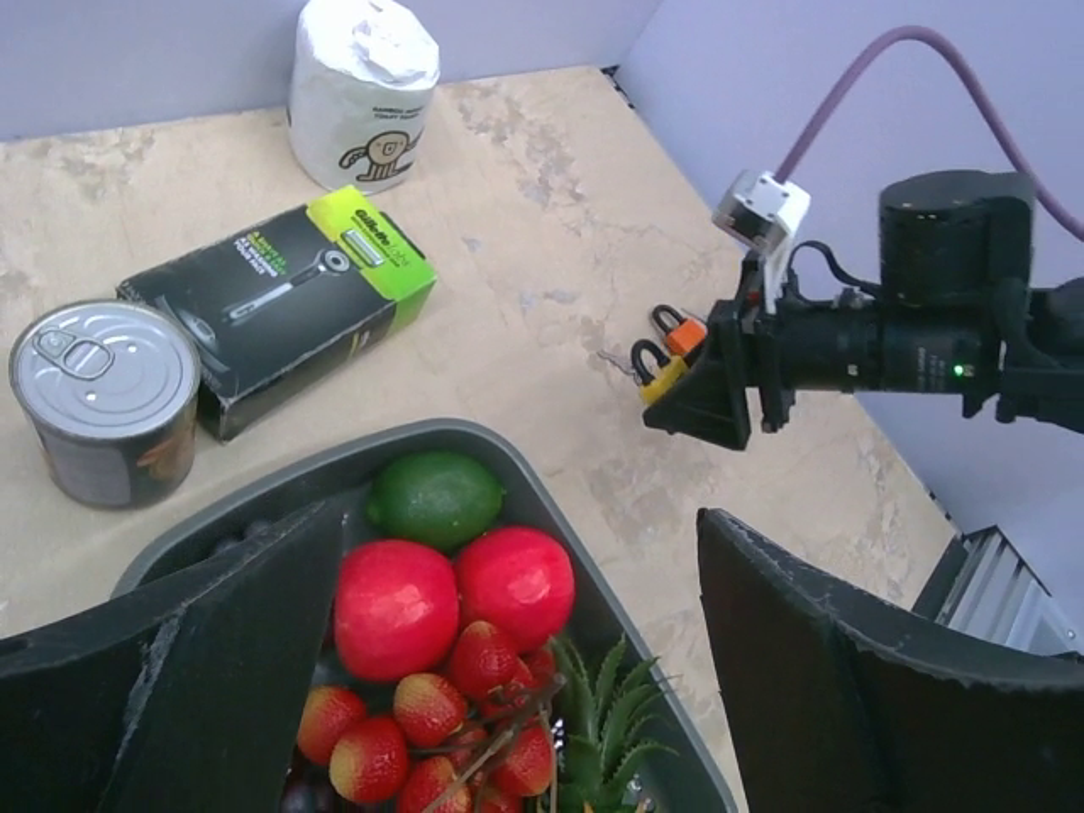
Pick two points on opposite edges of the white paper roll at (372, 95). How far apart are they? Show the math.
True size ≈ 10.5 cm
Edge pixels: (290, 89), (430, 100)
Size in the image = √((430 - 290)² + (100 - 89)²) = 140 px
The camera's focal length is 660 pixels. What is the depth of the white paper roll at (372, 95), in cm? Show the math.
Depth = focal length × true size / size in the image = 660 × 10.5 / 140 = 49.5 cm
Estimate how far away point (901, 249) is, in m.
0.34
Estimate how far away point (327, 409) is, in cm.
46.1
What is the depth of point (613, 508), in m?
0.54
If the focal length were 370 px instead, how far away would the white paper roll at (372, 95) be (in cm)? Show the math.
Depth = focal length × true size / size in the image = 370 × 10.5 / 140 = 27.8 cm
